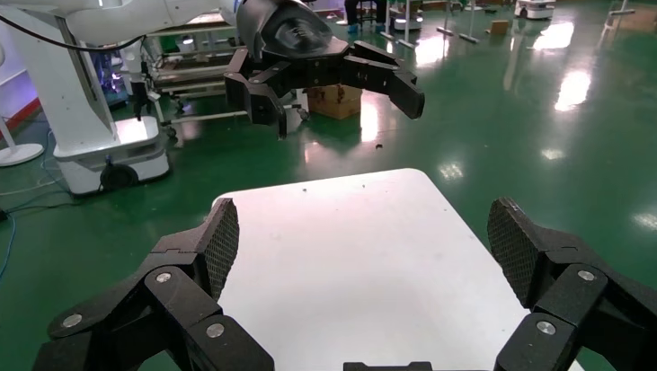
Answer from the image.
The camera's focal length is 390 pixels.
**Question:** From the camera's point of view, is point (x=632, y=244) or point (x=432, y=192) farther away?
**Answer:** point (x=632, y=244)

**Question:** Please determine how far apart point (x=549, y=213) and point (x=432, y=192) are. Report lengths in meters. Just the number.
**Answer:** 1.25

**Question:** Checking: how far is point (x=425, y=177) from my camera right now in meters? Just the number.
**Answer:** 1.03

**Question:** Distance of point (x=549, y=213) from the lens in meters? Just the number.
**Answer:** 1.90

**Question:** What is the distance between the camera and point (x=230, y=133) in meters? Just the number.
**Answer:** 2.91

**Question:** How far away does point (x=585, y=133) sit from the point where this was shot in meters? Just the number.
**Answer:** 2.55

